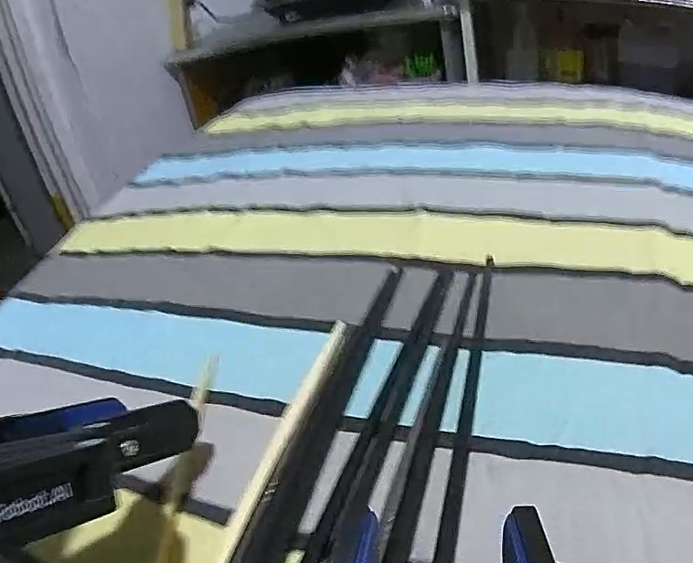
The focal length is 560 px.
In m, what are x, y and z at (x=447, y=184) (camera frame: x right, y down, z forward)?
(0.063, -0.063, 0.354)

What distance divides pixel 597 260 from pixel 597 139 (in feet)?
0.536

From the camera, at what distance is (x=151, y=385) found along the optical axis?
0.262 m

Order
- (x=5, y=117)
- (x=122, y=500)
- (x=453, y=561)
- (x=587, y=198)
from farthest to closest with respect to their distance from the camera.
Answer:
1. (x=5, y=117)
2. (x=587, y=198)
3. (x=122, y=500)
4. (x=453, y=561)

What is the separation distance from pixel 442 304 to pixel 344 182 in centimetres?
16.0

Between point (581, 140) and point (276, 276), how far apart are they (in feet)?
0.791

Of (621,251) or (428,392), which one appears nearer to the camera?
(428,392)

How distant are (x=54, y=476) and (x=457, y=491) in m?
0.126

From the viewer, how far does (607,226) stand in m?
0.281

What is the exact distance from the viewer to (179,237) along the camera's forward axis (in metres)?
0.380

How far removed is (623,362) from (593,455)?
0.049 m

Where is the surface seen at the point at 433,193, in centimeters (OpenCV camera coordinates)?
(5.3, -5.6, 34.8)

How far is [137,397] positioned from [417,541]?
0.158 metres

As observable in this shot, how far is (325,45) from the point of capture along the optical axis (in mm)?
1366

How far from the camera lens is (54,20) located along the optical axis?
1.044 metres

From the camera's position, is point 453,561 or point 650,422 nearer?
point 453,561

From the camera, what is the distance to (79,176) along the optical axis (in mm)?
1249

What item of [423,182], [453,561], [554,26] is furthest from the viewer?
[554,26]

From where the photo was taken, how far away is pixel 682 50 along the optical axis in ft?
3.880

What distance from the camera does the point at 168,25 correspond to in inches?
51.37

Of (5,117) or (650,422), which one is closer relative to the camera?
(650,422)

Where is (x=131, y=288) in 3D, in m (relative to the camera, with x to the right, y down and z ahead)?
(-0.137, 0.000, 0.342)

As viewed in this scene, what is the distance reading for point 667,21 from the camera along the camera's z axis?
3.809 feet
